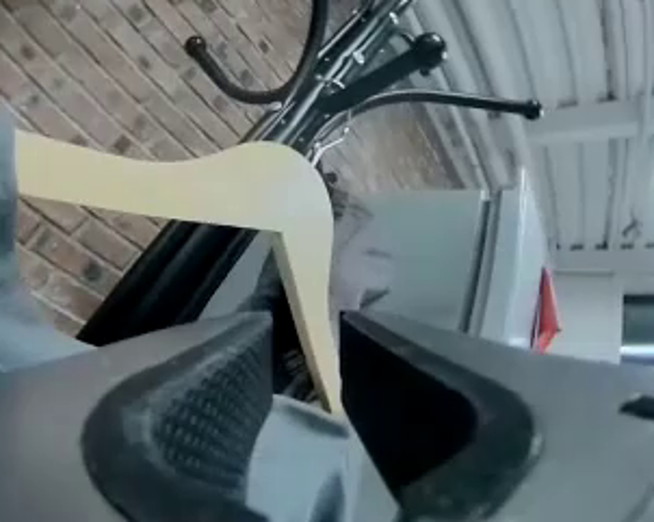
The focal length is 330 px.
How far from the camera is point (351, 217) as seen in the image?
1.175 ft

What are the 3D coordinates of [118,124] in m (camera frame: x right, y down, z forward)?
(-0.444, -0.262, 0.564)

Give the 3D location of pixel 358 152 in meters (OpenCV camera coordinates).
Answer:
(0.127, -0.411, 1.214)

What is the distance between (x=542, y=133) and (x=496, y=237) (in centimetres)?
182.4

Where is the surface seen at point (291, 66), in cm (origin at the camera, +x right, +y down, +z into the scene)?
(-10.9, -60.5, 89.3)

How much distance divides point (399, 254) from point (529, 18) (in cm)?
173.4

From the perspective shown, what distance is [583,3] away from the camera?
107.6 cm

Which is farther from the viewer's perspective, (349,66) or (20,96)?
(20,96)

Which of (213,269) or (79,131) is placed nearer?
(213,269)

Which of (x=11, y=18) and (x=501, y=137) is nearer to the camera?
(x=11, y=18)

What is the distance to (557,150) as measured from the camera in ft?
6.72

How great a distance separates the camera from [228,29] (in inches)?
27.74

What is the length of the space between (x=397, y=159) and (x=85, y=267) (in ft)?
4.27

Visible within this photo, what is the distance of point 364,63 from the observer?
297 mm

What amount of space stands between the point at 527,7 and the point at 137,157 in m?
1.92

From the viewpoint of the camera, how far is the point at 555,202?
258.0 centimetres

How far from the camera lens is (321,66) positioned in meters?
0.28

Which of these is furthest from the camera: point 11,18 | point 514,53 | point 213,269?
point 514,53

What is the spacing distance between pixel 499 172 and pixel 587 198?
4.012 feet

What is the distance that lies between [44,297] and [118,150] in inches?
13.21

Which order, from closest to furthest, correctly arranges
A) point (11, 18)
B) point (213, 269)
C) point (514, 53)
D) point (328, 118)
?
point (213, 269), point (328, 118), point (11, 18), point (514, 53)

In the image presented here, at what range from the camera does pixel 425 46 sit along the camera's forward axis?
6.59 inches

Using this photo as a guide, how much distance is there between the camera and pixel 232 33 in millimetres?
716
